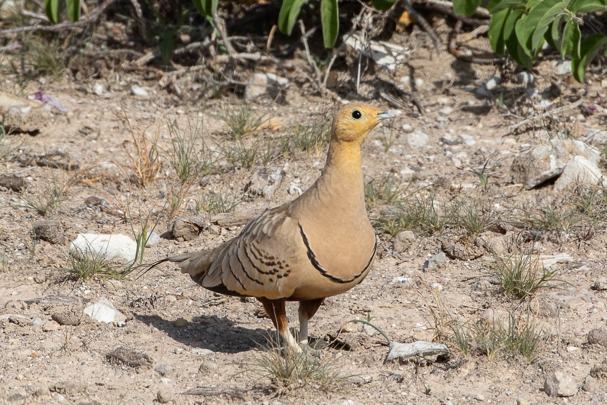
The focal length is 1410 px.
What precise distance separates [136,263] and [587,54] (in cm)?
429

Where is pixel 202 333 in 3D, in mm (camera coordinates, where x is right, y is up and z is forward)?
(-631, -814, 8789)

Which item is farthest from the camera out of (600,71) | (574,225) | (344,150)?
(600,71)

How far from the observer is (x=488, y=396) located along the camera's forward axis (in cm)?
708

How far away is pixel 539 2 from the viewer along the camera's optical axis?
10367 mm

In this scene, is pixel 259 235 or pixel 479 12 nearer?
pixel 259 235

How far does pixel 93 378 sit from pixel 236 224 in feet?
14.3

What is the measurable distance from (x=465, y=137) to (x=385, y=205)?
8.59 ft

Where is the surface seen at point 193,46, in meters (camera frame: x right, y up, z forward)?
(-1.26, 1.79, 16.19)

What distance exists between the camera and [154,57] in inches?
658

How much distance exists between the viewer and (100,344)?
26.4ft

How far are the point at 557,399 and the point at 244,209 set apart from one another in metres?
5.20

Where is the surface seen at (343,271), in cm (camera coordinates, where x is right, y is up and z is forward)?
(21, -35, 729)

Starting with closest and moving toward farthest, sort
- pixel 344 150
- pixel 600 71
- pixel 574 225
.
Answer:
pixel 344 150
pixel 574 225
pixel 600 71

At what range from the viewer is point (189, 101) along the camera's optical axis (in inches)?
618

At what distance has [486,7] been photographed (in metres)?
12.2

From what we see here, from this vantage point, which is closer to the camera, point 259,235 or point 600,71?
point 259,235

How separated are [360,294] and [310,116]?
4960mm

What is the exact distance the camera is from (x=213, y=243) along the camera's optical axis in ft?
36.8

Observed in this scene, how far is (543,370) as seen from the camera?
748 cm

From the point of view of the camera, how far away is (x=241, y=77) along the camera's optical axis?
1627cm

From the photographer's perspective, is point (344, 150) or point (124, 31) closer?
point (344, 150)

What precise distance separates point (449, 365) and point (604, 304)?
1703 millimetres
